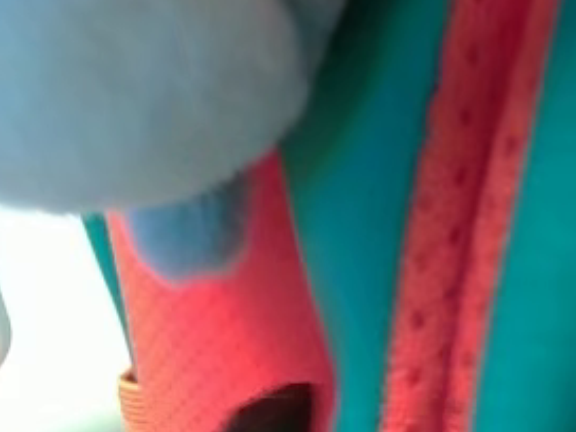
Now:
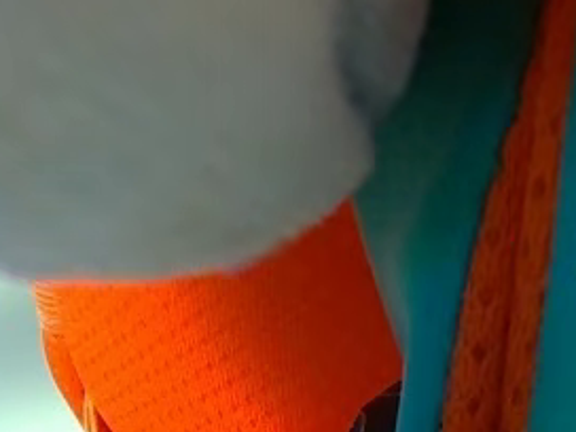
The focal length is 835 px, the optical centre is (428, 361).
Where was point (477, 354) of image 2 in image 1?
moved
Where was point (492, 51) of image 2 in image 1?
moved
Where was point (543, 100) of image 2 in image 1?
moved
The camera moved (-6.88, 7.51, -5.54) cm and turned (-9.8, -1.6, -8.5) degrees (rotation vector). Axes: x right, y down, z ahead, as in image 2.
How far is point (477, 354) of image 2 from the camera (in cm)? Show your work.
In image 1: it moved, so can't triangulate
Depth ≈ 7.1 cm
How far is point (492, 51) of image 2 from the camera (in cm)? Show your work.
In image 1: it moved, so can't triangulate
Depth ≈ 6.2 cm
